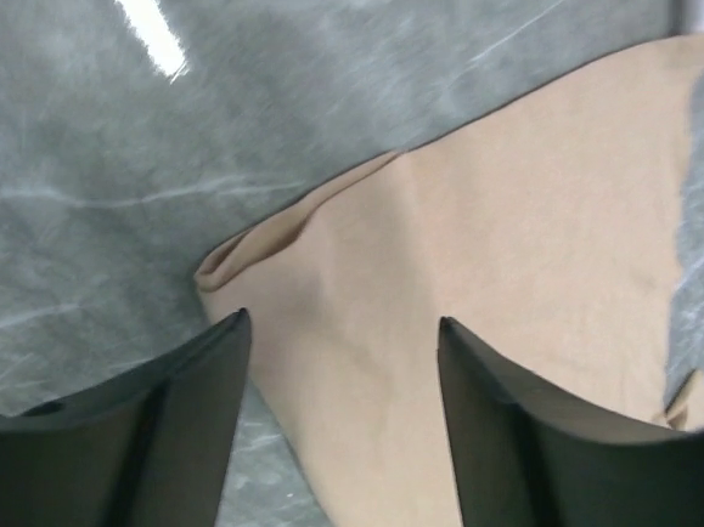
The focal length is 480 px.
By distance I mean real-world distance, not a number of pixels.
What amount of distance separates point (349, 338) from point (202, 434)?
14.5 centimetres

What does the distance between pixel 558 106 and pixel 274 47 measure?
0.169 metres

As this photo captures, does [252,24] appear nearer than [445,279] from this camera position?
Yes

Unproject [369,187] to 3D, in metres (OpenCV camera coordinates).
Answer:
(0.008, -0.035, 0.222)

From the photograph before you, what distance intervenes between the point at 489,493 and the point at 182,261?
0.147 metres

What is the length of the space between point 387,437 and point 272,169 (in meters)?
0.180

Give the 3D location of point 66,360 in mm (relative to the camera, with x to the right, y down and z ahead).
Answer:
(-109, 37, 182)

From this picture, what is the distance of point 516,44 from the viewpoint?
238mm

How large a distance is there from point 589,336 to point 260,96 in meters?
0.313

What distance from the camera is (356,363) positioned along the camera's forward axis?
0.256 metres

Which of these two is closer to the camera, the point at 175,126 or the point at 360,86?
the point at 175,126

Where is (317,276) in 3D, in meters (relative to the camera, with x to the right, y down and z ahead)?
(-0.016, 0.006, 0.226)

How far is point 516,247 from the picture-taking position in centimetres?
28.9

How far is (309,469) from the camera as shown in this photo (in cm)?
26.5

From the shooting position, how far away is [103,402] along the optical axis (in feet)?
0.257

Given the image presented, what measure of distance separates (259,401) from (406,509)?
161mm

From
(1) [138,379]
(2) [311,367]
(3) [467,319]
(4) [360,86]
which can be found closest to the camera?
(1) [138,379]

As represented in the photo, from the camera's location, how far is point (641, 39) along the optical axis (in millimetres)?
284

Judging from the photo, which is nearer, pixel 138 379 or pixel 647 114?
pixel 138 379

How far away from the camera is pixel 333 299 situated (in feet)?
0.770

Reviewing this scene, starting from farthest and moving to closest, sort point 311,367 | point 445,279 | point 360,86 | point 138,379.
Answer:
point 445,279 → point 311,367 → point 360,86 → point 138,379

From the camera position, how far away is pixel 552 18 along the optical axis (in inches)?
9.61

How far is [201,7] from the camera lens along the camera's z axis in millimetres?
166
